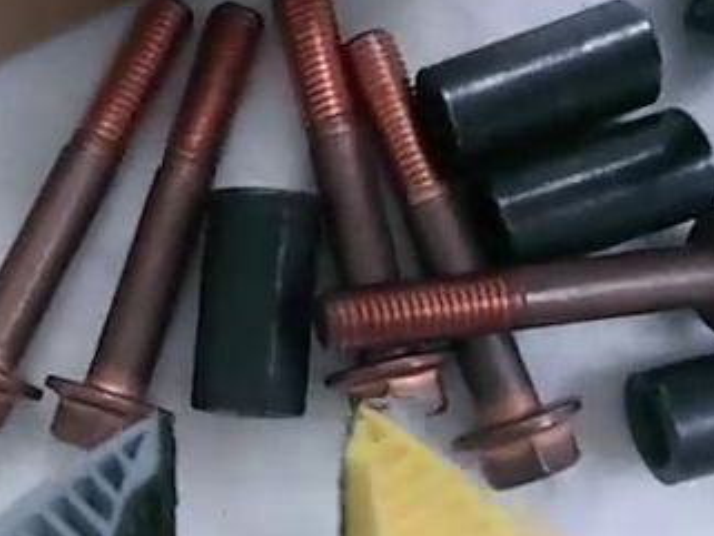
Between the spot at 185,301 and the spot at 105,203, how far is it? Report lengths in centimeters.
2.2 cm
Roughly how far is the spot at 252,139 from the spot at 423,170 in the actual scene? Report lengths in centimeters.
2.9 cm
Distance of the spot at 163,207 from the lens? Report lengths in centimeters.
15.6 cm
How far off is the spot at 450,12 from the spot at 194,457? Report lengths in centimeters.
8.8 cm
